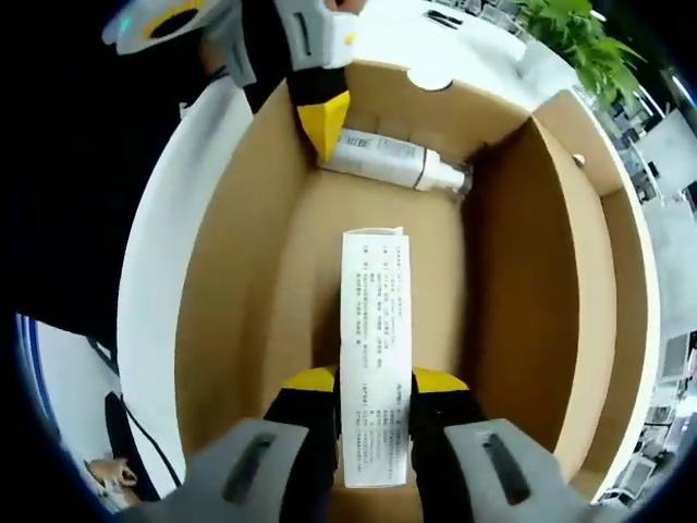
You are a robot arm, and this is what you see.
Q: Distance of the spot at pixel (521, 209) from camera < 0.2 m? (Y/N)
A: Y
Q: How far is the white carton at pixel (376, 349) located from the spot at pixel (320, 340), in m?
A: 0.069 m
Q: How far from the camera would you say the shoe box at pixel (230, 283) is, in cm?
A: 8.7 cm
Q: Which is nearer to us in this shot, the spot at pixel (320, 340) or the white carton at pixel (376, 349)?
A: the white carton at pixel (376, 349)
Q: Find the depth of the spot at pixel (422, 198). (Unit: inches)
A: 6.9 in
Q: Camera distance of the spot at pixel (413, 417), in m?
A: 0.074 m
